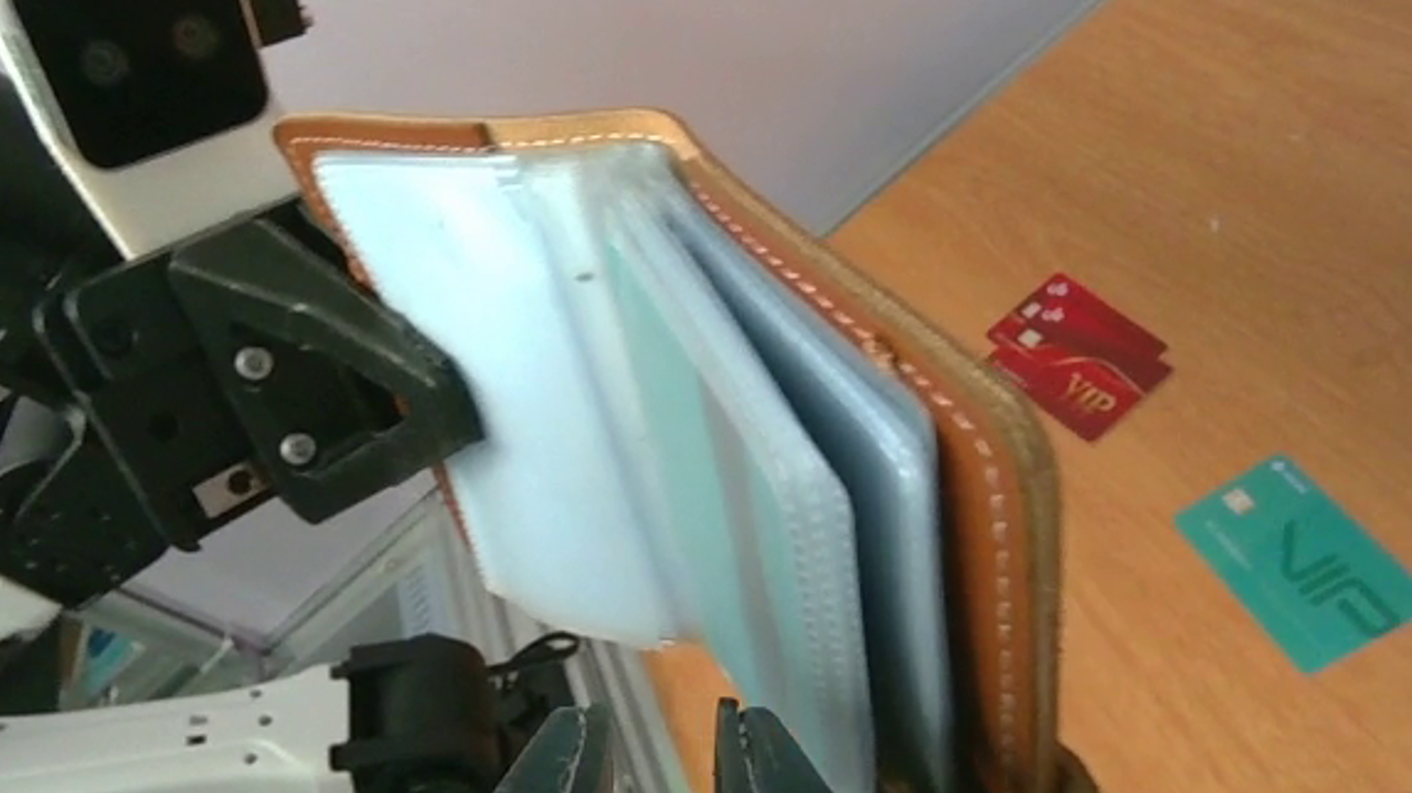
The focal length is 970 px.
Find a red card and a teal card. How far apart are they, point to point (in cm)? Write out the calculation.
Red card: at (1075, 363), depth ≈ 50.1 cm
Teal card: at (1304, 560), depth ≈ 38.9 cm
Gap in the image plane ≈ 9.7 cm
Depth gap = 50.1 - 38.9 = 11.2 cm
Distance = sqrt(gap in the image plane^2 + depth gap^2) = sqrt(9.7^2 + 11.2^2) = 14.8 cm
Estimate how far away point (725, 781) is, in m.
0.08
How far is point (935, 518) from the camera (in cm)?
8.4
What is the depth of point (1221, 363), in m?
0.45
